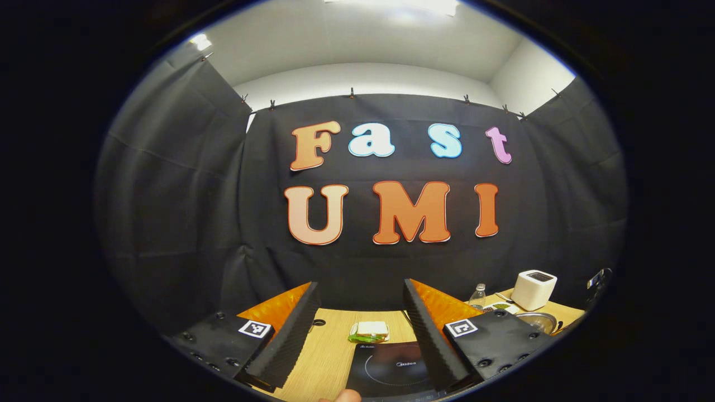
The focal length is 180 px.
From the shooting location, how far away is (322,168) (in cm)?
91.9

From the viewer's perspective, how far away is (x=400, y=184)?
84.6 cm

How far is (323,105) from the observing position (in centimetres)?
106.4

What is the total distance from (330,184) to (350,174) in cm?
11.7

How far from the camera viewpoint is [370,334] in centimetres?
43.0

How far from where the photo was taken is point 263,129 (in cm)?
101.4

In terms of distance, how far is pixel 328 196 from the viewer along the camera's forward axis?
2.858 ft

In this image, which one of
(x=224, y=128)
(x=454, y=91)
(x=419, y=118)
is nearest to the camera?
(x=224, y=128)

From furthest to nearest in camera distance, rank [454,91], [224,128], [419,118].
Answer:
[454,91]
[419,118]
[224,128]

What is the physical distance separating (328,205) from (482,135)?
1.097 m

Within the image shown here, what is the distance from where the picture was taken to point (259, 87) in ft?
4.241

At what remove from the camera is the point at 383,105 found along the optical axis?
1.017 meters

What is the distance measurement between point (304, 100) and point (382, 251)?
129.1 centimetres

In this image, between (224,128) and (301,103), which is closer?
(224,128)

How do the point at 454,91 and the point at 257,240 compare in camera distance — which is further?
the point at 454,91

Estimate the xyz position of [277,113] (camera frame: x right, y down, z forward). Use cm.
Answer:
(-58.7, -76.6, 107.6)

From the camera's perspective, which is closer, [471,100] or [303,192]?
[303,192]

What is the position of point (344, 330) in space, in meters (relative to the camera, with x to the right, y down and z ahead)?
(-0.046, 0.553, 0.523)

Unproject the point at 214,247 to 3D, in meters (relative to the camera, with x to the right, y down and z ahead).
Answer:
(-0.642, 0.223, 0.601)

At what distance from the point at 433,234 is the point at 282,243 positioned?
76.2 centimetres

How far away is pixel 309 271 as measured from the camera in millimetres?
816

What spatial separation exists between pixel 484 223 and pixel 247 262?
4.234 feet

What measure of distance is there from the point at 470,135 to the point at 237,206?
4.819ft
